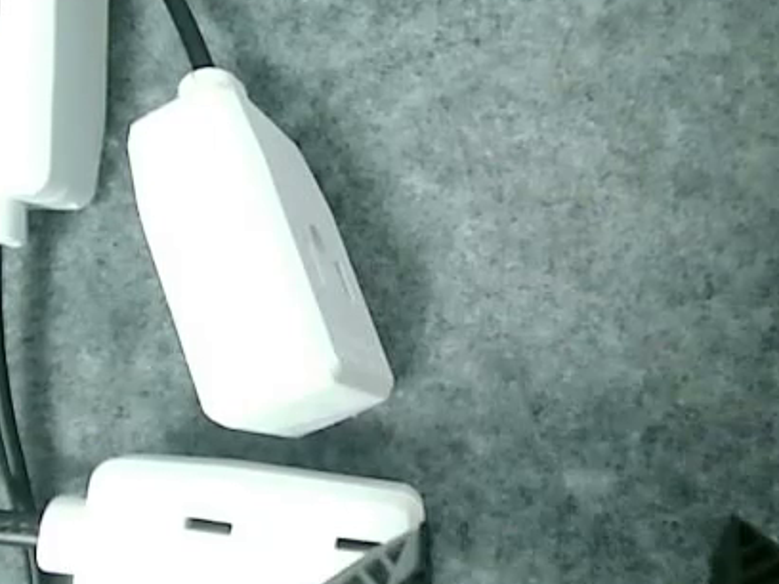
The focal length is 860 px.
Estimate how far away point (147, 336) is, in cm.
15.1
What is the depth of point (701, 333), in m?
0.149
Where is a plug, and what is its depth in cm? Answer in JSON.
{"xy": [281, 346], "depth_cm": 11.9}
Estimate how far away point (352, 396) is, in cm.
12.7
